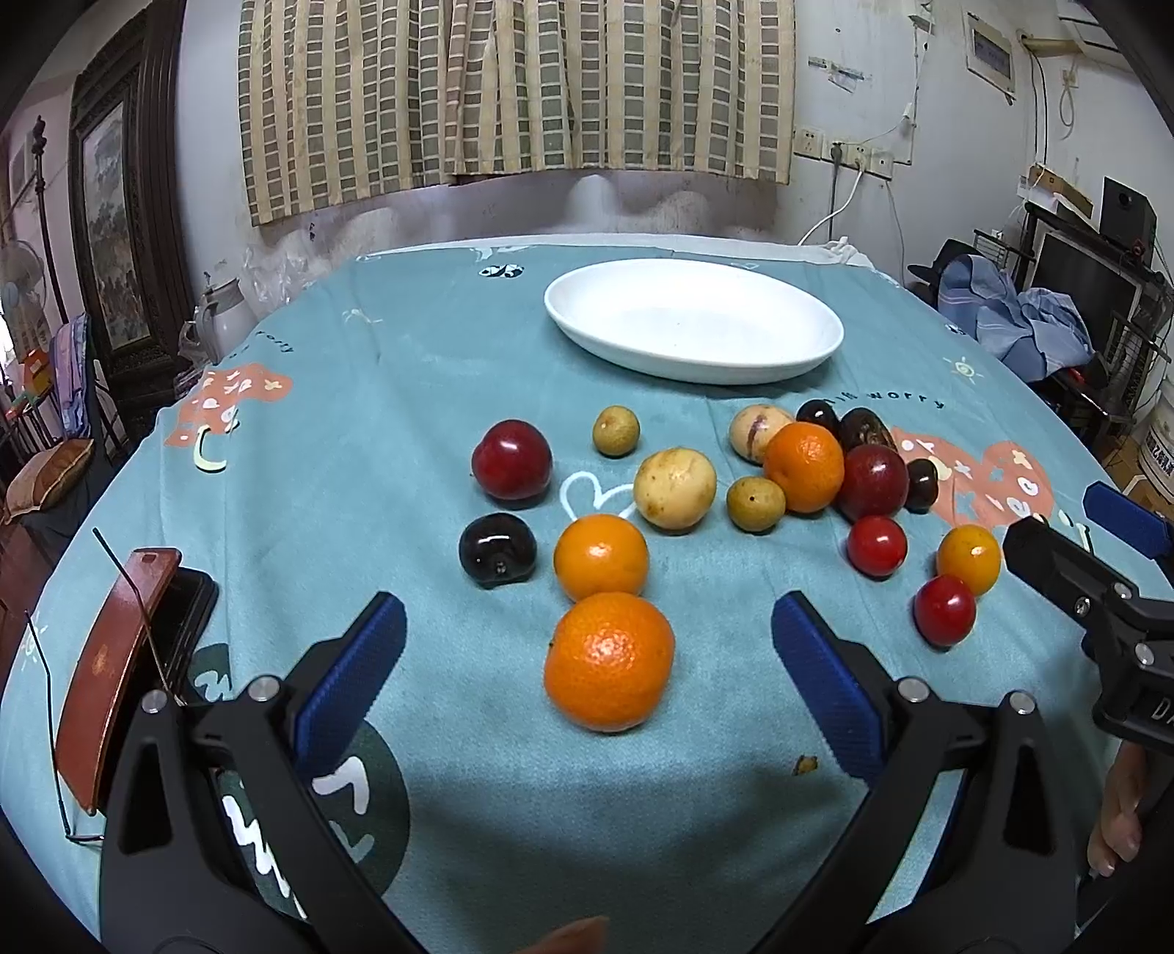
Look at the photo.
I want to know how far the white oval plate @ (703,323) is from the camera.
381 mm.

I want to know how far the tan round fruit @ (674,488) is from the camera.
192 mm.

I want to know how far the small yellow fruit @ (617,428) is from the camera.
238 mm.

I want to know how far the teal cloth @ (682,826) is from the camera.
106 mm.

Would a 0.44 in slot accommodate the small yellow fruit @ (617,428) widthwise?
No.

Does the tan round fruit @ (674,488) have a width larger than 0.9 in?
Yes.

